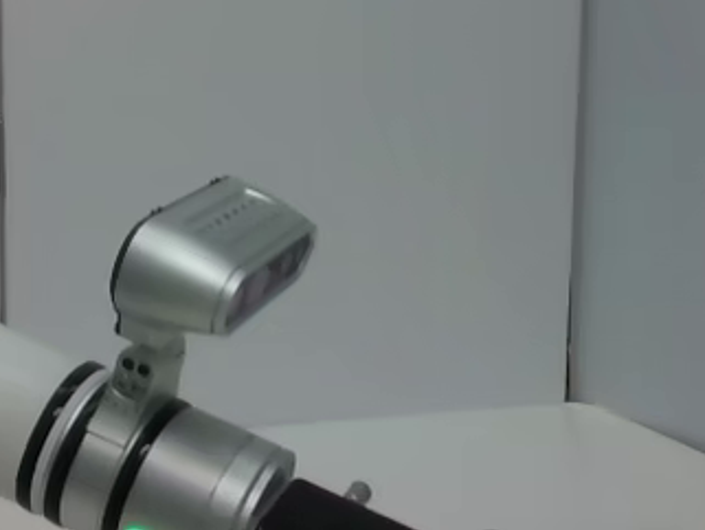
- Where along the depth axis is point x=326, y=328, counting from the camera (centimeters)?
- 89.9 cm.
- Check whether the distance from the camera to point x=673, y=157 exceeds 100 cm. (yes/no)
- No.
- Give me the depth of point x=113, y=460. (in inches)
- 17.9 in.
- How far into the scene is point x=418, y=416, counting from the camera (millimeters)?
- 930 mm.
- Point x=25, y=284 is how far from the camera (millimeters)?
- 823 mm.
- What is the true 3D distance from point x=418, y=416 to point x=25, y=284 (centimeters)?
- 28.5 cm.
